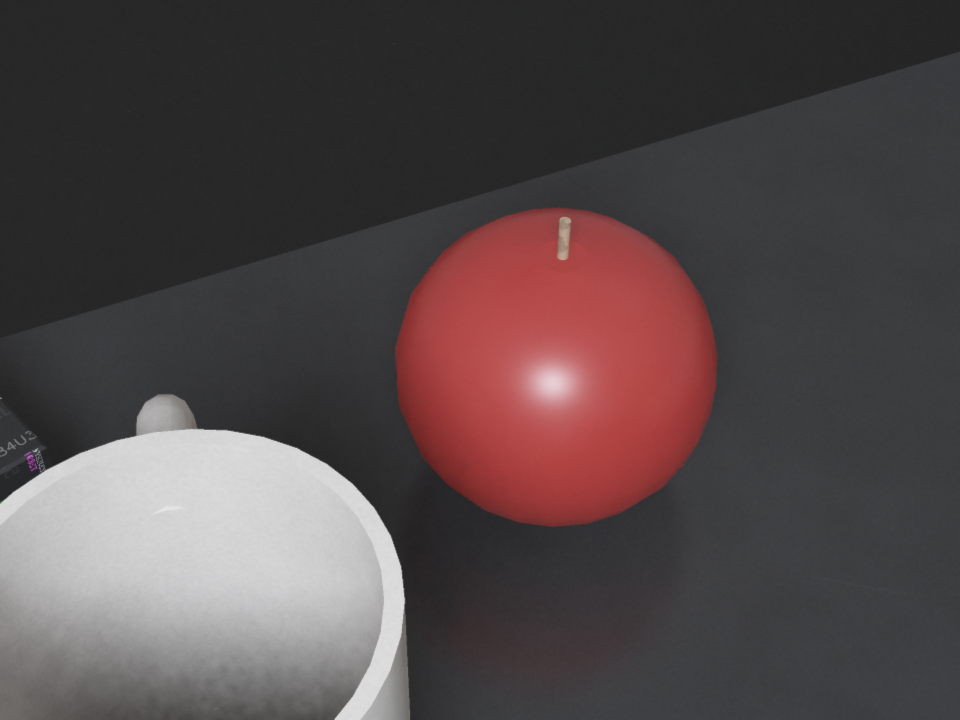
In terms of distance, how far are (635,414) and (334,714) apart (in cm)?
8.9

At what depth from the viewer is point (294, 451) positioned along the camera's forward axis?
0.233 meters

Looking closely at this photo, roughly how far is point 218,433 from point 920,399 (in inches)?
8.55

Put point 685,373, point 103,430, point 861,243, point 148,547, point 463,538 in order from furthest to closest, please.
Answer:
point 861,243 → point 103,430 → point 463,538 → point 685,373 → point 148,547

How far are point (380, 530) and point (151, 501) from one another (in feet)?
0.147

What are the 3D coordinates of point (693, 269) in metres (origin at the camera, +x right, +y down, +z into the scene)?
(0.062, -0.026, 0.418)

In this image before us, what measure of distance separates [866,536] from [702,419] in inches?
2.28

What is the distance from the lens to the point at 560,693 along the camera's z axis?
32.0cm

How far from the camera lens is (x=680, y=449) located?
32.4 centimetres

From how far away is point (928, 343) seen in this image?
39.8cm

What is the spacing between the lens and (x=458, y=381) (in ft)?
1.024

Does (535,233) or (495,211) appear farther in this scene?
(495,211)

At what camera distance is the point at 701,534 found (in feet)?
1.153

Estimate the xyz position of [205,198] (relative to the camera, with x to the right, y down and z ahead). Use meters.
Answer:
(-0.297, -0.175, 1.563)

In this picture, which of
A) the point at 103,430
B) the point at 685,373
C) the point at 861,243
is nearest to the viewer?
the point at 685,373

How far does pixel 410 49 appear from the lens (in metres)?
1.763

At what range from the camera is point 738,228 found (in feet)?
1.413

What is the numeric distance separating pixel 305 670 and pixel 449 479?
0.068 metres

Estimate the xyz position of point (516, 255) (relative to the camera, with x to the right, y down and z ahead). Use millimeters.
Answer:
(8, -23, 319)

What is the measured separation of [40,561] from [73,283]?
1283 mm

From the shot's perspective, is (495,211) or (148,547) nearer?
(148,547)

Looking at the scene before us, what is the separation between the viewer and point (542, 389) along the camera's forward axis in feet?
1.002

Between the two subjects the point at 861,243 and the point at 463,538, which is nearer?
the point at 463,538
